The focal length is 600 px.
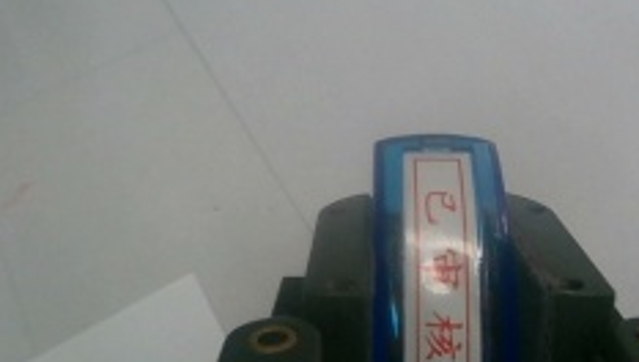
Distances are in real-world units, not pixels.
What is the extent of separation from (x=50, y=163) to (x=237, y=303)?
0.091 m

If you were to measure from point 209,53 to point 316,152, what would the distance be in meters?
0.065

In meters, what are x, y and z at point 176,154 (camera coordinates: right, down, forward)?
(-0.050, -0.009, 0.219)

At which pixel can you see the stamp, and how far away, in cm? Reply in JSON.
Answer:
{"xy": [442, 322], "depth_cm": 7.9}

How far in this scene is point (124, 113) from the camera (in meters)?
0.231

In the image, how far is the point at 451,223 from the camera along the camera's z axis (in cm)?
8.4

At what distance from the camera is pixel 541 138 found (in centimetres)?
20.2

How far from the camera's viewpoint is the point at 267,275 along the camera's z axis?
0.190 m

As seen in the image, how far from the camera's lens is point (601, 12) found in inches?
8.93

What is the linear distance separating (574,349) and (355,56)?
17.6 centimetres

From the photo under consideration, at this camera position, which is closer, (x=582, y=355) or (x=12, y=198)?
(x=582, y=355)

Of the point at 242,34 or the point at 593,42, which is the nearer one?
the point at 593,42

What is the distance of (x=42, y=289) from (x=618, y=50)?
21.9 cm

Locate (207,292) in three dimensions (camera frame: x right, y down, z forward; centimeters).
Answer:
(-3.5, 3.5, 19.0)

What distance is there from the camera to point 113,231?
0.206 m

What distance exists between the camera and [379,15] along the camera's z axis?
0.240 meters

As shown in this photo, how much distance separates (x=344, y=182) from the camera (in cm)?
20.4

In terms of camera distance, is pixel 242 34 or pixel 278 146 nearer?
pixel 278 146
